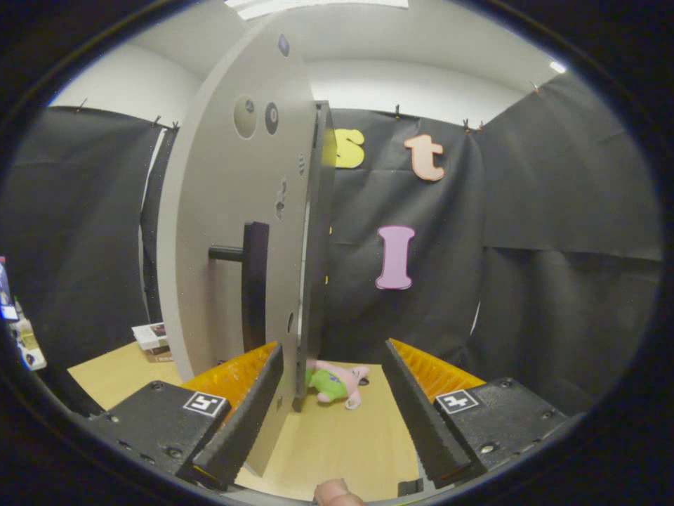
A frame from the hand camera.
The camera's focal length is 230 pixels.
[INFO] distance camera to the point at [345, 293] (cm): 101.8
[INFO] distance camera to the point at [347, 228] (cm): 102.0
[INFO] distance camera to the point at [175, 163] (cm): 9.6
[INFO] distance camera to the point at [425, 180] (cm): 98.8
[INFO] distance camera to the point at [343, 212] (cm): 102.1
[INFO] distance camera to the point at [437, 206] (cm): 98.2
